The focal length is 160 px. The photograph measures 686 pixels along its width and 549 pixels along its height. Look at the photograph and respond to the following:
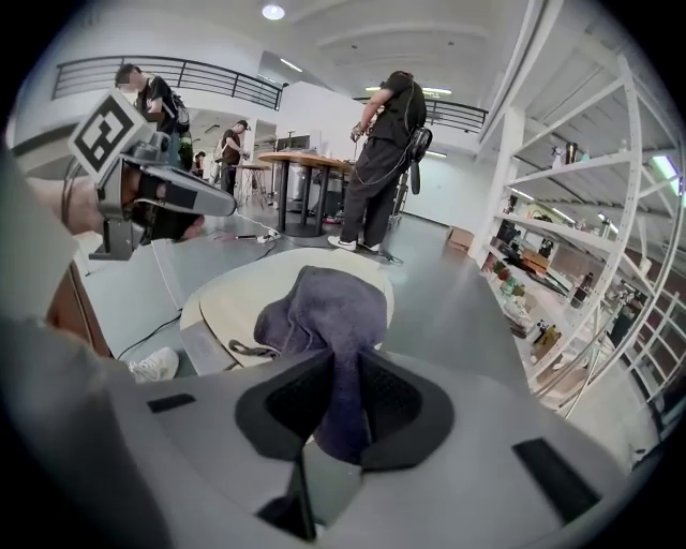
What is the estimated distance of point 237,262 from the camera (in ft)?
3.169

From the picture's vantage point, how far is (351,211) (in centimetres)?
126.6

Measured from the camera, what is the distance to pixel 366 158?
1.055 m

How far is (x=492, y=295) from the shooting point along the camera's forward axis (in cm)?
112.6

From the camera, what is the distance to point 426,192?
4761 millimetres

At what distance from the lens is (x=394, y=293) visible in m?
0.974

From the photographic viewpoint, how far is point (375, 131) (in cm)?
95.2

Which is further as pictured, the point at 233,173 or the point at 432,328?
the point at 233,173

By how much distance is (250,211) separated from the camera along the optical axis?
2.324 meters

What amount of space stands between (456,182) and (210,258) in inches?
240.22

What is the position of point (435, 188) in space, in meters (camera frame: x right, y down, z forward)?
(2.982, -2.676, 4.550)

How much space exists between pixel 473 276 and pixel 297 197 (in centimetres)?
265.7

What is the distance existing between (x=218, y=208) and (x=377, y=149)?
4.049 feet

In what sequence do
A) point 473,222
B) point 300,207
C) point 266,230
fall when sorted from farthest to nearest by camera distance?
point 473,222 → point 300,207 → point 266,230

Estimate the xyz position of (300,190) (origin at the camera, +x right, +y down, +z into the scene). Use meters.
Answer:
(-0.704, -1.271, 2.381)

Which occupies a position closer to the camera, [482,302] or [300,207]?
[482,302]

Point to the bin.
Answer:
[241,300]

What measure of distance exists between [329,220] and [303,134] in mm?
3243
